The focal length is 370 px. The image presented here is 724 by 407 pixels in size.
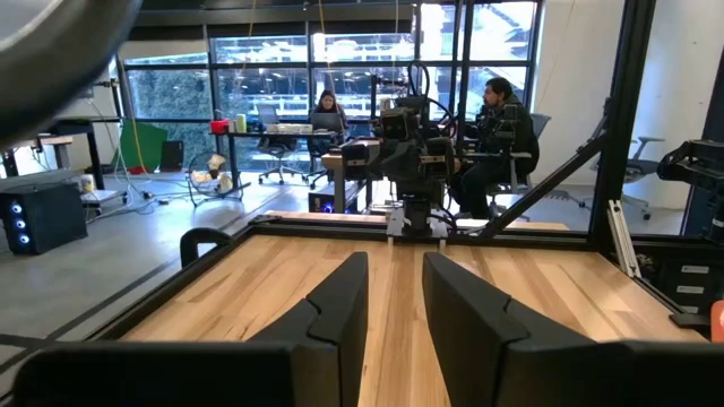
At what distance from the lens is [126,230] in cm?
333.9

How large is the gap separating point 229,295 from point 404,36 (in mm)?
4066

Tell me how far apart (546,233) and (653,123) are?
3.618 meters

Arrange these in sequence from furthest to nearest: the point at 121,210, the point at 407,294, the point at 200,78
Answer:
the point at 200,78 → the point at 121,210 → the point at 407,294

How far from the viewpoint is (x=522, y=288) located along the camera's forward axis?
587 mm

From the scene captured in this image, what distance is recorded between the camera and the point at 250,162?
177.21 inches

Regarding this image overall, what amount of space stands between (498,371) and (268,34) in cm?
478.0

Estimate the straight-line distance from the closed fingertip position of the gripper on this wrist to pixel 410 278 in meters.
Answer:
0.526

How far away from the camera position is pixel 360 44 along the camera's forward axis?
13.503ft

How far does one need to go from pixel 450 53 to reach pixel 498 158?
207.6cm

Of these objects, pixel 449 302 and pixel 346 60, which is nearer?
pixel 449 302

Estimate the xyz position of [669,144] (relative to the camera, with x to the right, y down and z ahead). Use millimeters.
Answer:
(2763, -574, 3286)

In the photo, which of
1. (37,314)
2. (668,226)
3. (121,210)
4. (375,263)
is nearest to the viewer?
(375,263)

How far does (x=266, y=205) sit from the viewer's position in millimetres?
3994

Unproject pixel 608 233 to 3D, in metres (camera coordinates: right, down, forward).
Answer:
(0.478, 0.051, 0.713)

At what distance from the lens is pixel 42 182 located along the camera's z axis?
2909 millimetres

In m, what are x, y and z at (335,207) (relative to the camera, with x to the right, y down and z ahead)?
(-0.189, 0.001, 2.380)

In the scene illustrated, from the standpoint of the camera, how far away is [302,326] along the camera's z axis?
0.063 meters

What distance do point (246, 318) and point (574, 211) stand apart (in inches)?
139.45

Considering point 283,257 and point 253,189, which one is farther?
point 253,189

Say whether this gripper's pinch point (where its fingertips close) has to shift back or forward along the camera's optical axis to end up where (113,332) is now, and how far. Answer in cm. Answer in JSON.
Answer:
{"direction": "forward", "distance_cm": 34.2}

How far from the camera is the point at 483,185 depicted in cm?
255.1

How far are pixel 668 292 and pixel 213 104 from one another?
471.5 centimetres

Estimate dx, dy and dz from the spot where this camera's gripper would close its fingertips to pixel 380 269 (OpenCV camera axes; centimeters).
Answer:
(1.9, 9.2, 54.6)

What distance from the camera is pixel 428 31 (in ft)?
12.944

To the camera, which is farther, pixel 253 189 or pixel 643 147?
pixel 253 189

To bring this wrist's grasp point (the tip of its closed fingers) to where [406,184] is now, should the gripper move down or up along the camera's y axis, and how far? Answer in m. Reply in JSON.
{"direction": "up", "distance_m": 0.065}
